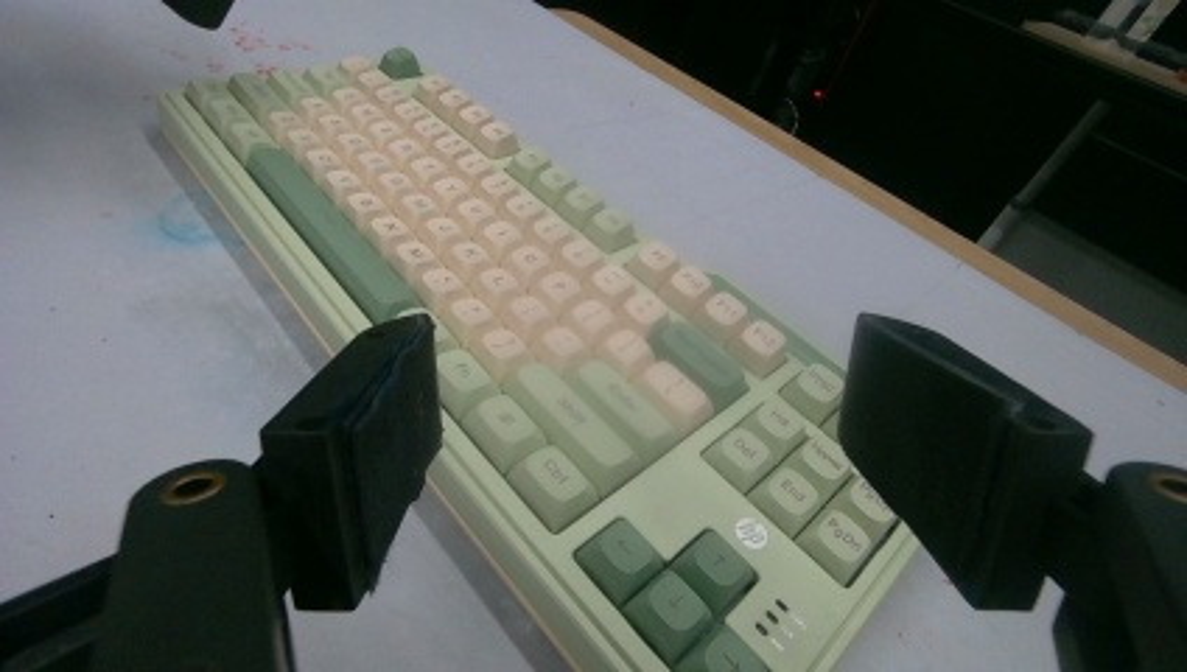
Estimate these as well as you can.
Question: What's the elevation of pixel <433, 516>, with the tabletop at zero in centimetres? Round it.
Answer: 0 centimeters

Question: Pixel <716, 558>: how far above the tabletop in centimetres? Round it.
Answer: 3 centimeters

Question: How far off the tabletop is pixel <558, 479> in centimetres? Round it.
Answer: 3 centimeters

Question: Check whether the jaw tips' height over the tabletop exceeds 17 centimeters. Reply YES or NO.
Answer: NO

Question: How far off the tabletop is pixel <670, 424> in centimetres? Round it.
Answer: 3 centimeters

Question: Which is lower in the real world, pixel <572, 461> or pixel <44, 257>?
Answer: pixel <44, 257>

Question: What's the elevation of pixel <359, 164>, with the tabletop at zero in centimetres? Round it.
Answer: 3 centimeters

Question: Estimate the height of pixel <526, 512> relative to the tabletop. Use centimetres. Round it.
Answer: 2 centimeters

